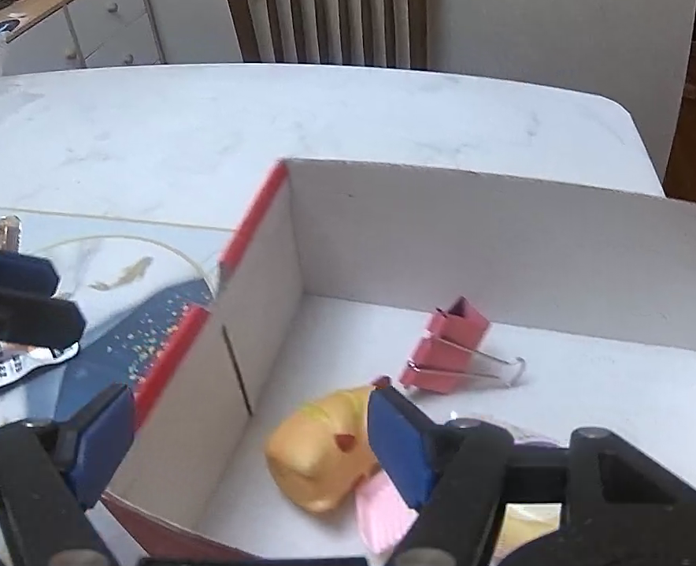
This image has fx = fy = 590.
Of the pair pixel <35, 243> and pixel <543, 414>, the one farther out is pixel <35, 243>.
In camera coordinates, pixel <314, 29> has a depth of 125.1 cm.
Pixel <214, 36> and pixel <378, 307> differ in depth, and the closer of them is pixel <378, 307>.
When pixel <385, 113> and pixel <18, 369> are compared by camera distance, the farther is pixel <385, 113>.
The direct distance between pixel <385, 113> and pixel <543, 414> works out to 34.9 cm.
